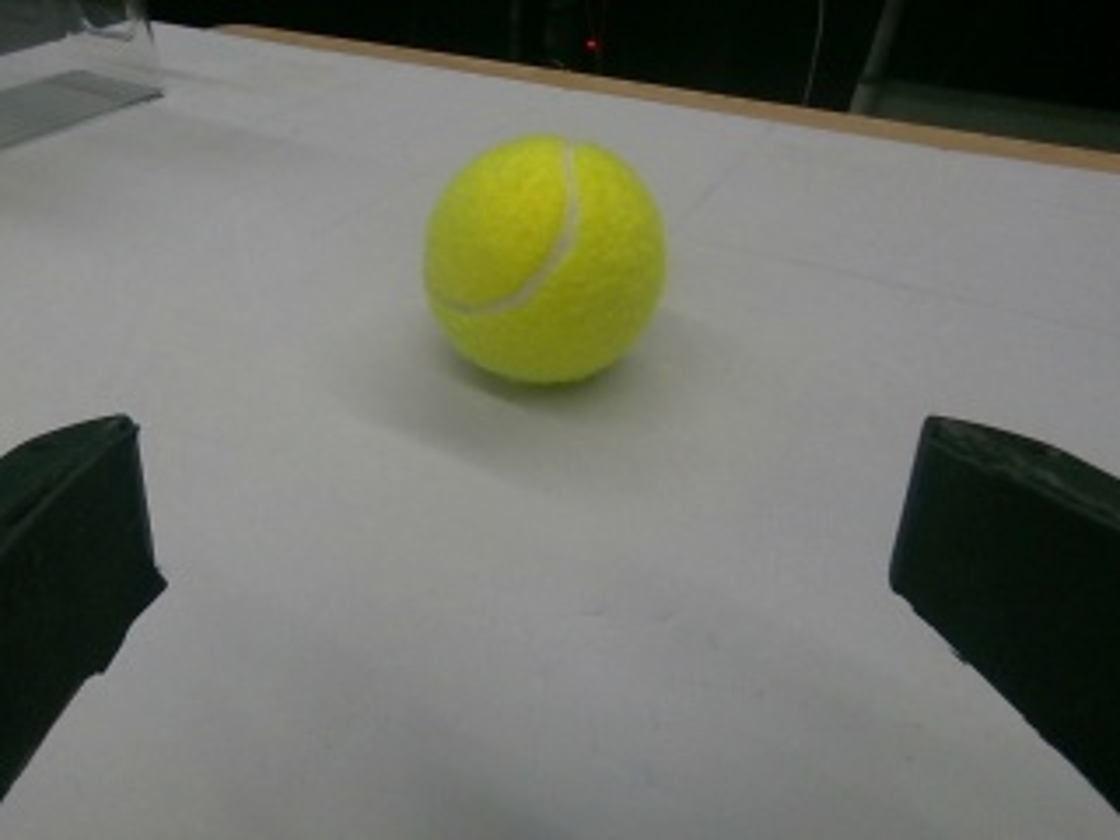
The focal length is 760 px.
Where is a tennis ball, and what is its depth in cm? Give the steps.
Position in the image: (544, 260)
Edge pixels: (544, 138), (544, 383)
Size in the image = 383 − 138 = 245 px
Actual size ≈ 6.2 cm
Distance = focal length × actual size / size in the image = 760 × 6.2 / 245 = 19.2 cm
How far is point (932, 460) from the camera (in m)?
0.084
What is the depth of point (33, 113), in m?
0.399
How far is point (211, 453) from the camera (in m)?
0.204
